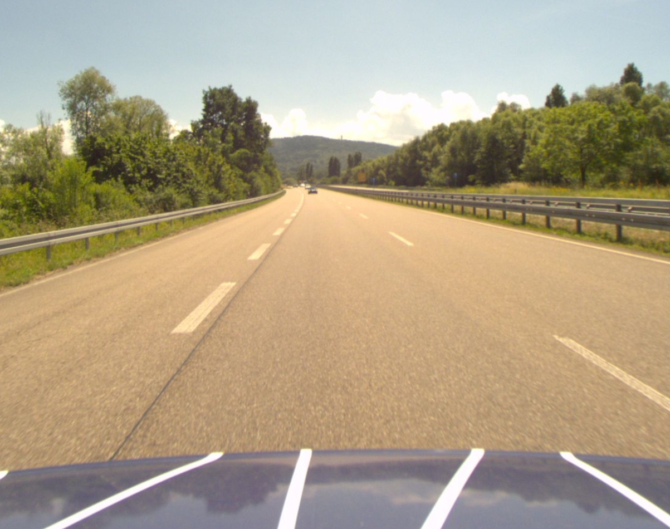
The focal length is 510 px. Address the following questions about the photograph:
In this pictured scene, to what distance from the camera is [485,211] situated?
978 inches

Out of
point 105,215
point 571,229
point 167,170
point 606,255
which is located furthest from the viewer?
point 167,170

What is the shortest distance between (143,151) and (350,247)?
69.5 ft

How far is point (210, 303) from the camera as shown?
300 inches

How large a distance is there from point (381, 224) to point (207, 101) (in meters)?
43.0

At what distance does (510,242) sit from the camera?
43.5 feet

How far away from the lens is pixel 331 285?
28.2 feet

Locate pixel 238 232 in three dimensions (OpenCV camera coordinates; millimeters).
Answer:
(-3972, -1326, 20211)

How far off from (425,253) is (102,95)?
215ft

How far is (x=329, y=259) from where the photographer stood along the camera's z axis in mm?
11339

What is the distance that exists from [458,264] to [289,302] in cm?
411

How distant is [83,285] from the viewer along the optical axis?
958 cm

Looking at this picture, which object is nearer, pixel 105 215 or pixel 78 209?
pixel 78 209

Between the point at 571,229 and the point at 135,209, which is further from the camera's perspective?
the point at 135,209

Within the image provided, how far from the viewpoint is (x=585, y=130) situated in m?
53.6

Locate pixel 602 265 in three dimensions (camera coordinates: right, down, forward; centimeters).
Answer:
(481, -2, 957)

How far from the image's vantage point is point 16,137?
52232 mm

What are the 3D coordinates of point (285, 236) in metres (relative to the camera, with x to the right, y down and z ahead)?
(-1.80, -1.02, 17.76)

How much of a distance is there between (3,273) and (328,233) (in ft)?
31.7

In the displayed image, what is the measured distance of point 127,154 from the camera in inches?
1170

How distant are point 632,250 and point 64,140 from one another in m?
54.5

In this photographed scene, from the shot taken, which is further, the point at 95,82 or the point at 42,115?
the point at 95,82

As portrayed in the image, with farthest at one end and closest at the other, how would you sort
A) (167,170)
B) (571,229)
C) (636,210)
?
(167,170)
(571,229)
(636,210)
